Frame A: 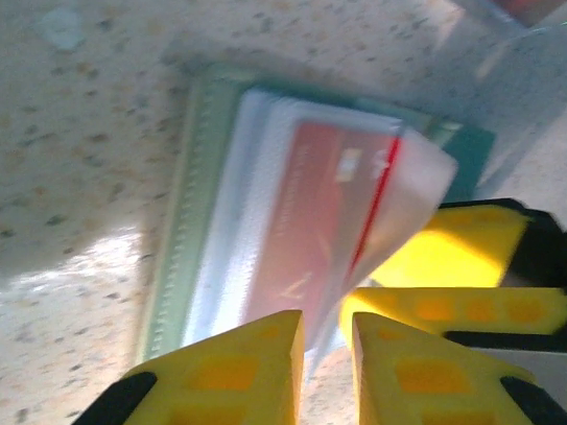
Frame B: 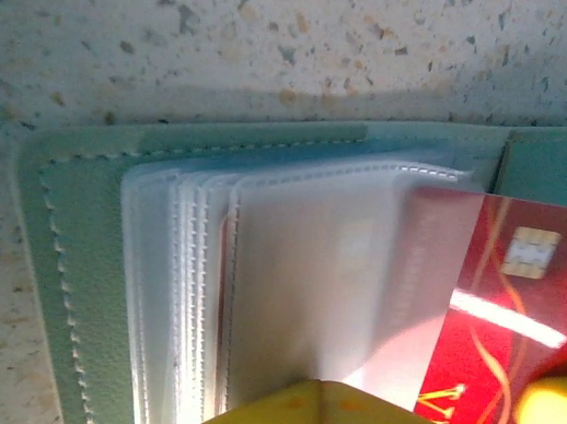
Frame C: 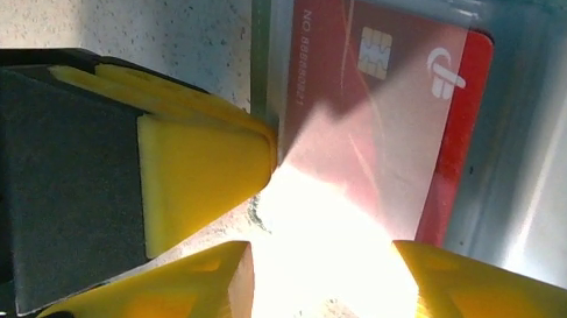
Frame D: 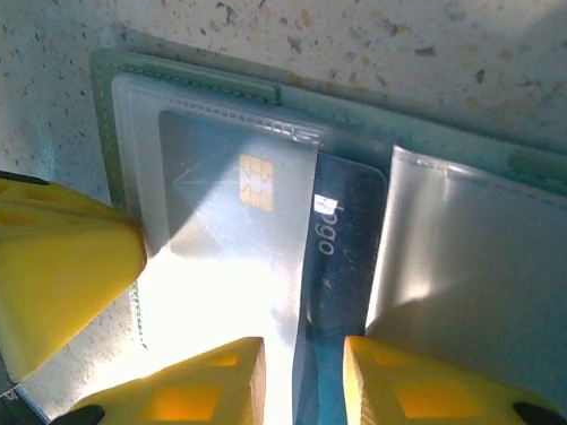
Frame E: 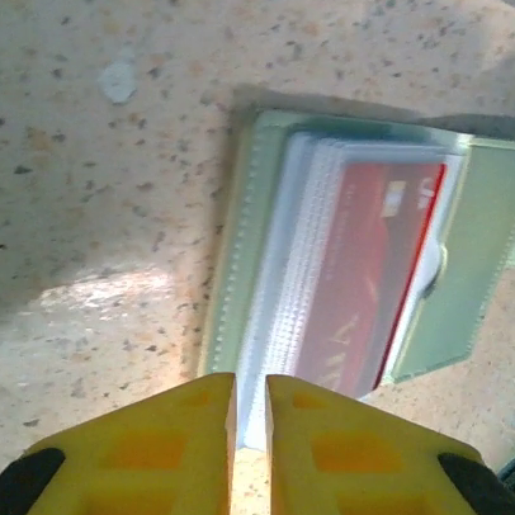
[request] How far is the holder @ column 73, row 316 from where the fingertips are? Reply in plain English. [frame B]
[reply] The holder @ column 73, row 316 sits 0.053 m from the gripper's fingertips.
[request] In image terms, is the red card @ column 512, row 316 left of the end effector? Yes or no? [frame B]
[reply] No.
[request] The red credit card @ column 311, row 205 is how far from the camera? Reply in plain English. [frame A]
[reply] The range from the camera to the red credit card @ column 311, row 205 is 0.121 m.
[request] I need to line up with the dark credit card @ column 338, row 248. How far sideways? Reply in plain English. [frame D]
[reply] The horizontal offset in the image from the tool tip to the dark credit card @ column 338, row 248 is 0.006 m right.
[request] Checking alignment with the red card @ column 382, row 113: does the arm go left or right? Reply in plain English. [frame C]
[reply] The side of the gripper that the red card @ column 382, row 113 is on is the right.
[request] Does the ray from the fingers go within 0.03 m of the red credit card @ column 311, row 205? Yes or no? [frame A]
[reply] Yes.
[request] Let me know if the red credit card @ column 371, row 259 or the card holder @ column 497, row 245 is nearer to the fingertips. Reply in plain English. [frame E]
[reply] Between the red credit card @ column 371, row 259 and the card holder @ column 497, row 245, the end effector is closest to the red credit card.
